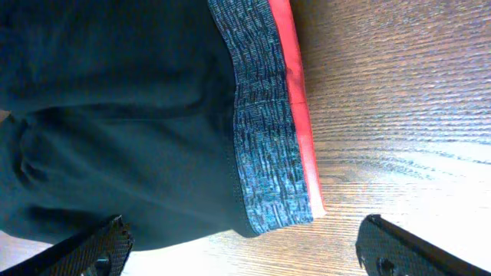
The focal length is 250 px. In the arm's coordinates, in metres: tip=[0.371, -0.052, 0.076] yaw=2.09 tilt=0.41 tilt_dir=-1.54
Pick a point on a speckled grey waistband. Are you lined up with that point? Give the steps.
Speckled grey waistband: pixel (275, 192)
Where the gripper would land: (273, 182)
Gap right in the image: about 0.001 m
Gap up in the image: about -0.006 m
Image right, in the arm's axes = (cos(yaw), sin(yaw)) = (cos(2.09), sin(2.09)) = (-0.496, 0.868)
Image up, in the arm's axes = (-sin(yaw), cos(yaw)) = (-0.868, -0.496)
Move = gap right * image right + gap up * image up = 0.001 * (-0.496, 0.868) + (-0.006) * (-0.868, -0.496) = (0.005, 0.004) m
Goal = tip + move = (0.371, -0.052) + (0.005, 0.004) = (0.376, -0.048) m
Length of the move = sqrt(0.005^2 + 0.004^2) = 0.006 m
Lined up (within 0.02 m)? 0.006 < 0.02, so yes
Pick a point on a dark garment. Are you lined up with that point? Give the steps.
Dark garment: pixel (123, 133)
Where the gripper would land: (273, 182)
Gap right in the image: about -0.124 m
Gap up in the image: about 0.012 m
Image right, in the arm's axes = (cos(yaw), sin(yaw)) = (cos(2.09), sin(2.09)) = (-0.496, 0.868)
Image up, in the arm's axes = (-sin(yaw), cos(yaw)) = (-0.868, -0.496)
Move = gap right * image right + gap up * image up = -0.124 * (-0.496, 0.868) + 0.012 * (-0.868, -0.496) = (0.051, -0.114) m
Goal = tip + move = (0.371, -0.052) + (0.051, -0.114) = (0.422, -0.166) m
Length of the move = sqrt(0.051^2 + (-0.114)^2) = 0.125 m
Lined up (within 0.02 m)? 0.125 >= 0.02, so no
